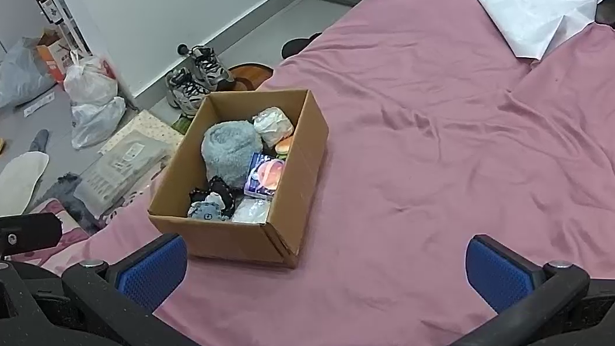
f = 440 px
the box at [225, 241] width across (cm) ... 17.9
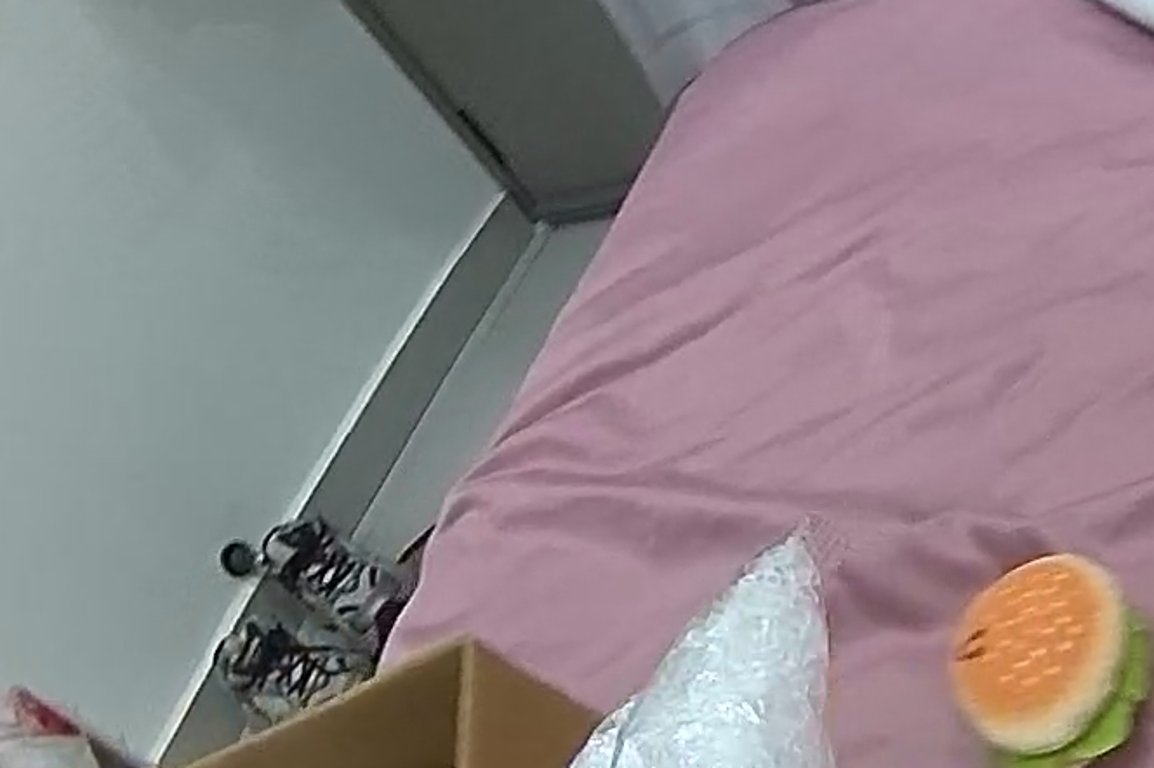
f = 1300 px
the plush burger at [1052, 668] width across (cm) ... 5.1
